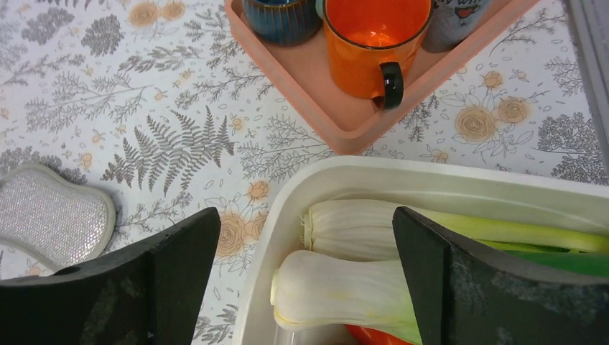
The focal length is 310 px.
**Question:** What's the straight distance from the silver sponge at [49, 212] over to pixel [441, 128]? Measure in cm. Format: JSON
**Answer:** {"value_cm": 42.3}

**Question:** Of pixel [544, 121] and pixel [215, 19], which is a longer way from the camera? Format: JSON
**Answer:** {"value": "pixel [215, 19]"}

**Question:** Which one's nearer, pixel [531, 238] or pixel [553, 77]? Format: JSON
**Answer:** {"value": "pixel [531, 238]"}

